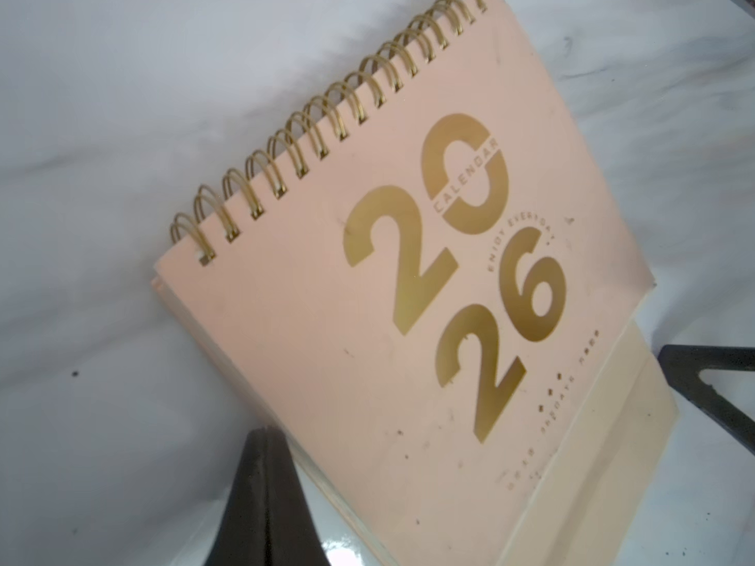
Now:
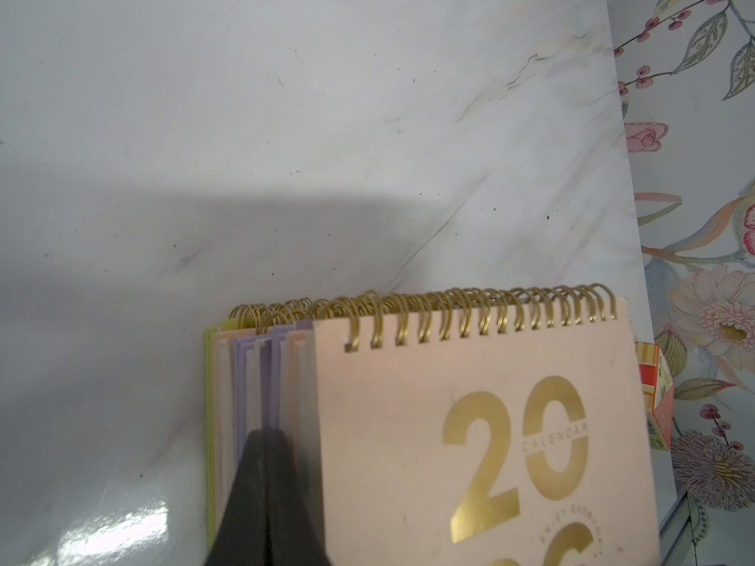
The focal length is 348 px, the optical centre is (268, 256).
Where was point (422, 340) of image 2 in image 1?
moved
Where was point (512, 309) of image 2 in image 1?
moved
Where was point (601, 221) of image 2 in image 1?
out of view
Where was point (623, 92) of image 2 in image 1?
out of view
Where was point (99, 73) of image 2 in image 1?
out of view
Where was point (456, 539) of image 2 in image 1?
moved
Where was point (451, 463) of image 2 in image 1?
moved
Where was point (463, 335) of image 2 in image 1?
moved
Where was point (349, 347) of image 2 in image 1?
moved
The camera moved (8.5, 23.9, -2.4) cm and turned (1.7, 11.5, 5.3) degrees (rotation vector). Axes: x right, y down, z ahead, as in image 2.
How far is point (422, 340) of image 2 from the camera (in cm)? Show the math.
Match in image 1: it moved, so can't triangulate
Depth by eye: about 10.7 cm
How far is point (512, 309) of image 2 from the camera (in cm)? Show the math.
Match in image 1: it moved, so can't triangulate
Depth by eye: about 12.7 cm
